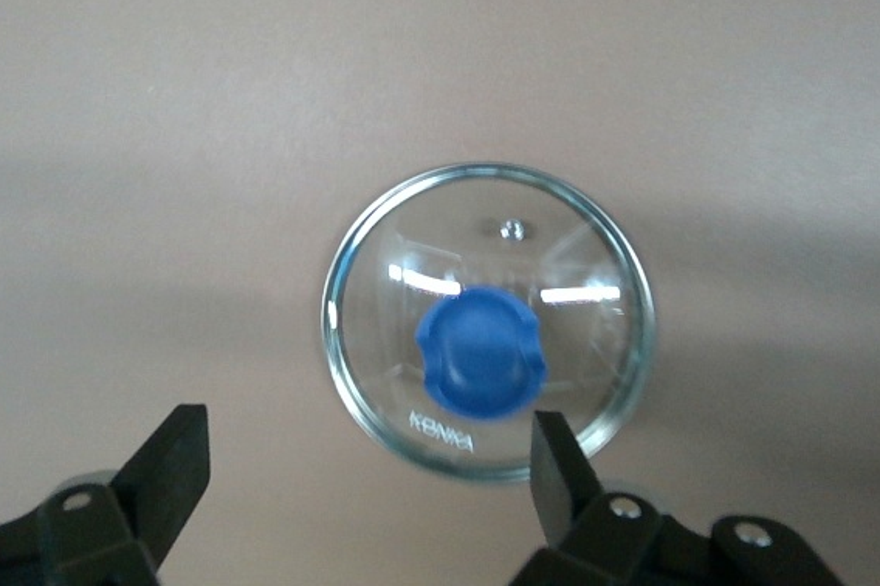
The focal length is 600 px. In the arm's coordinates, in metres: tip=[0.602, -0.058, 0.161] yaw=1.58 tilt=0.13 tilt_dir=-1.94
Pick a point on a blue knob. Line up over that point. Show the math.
Blue knob: at (476, 337)
Where the gripper would land: (414, 344)
Offset right in the picture ≈ 0.028 m
Offset up in the picture ≈ 0.005 m
Picture right, in the arm's axes = (cos(yaw), sin(yaw)) = (cos(1.58), sin(1.58)) = (-0.009, 1.000)
Picture up, in the arm's axes = (-sin(yaw), cos(yaw)) = (-1.000, -0.009)
Move = offset right × picture right + offset up × picture up = 0.028 × (-0.009, 1.000) + 0.005 × (-1.000, -0.009) = (-0.005, 0.028) m
Goal = tip + move = (0.602, -0.058) + (-0.005, 0.028) = (0.597, -0.030) m
Distance to move = √((-0.005)² + 0.028²) = 0.028 m
Already lined up (within 0.02 m)? 0.028 ≥ 0.02, so no
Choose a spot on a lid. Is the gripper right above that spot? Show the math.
Lid: at (487, 295)
Where the gripper would land: (414, 344)
Offset right in the picture ≈ 0.033 m
Offset up in the picture ≈ 0.024 m
Picture right, in the arm's axes = (cos(yaw), sin(yaw)) = (cos(1.58), sin(1.58)) = (-0.009, 1.000)
Picture up, in the arm's axes = (-sin(yaw), cos(yaw)) = (-1.000, -0.009)
Move = offset right × picture right + offset up × picture up = 0.033 × (-0.009, 1.000) + 0.024 × (-1.000, -0.009) = (-0.024, 0.033) m
Goal = tip + move = (0.602, -0.058) + (-0.024, 0.033) = (0.578, -0.025) m
Distance to move = √((-0.024)² + 0.033²) = 0.041 m
Lined up (within 0.02 m)? 0.041 ≥ 0.02, so no
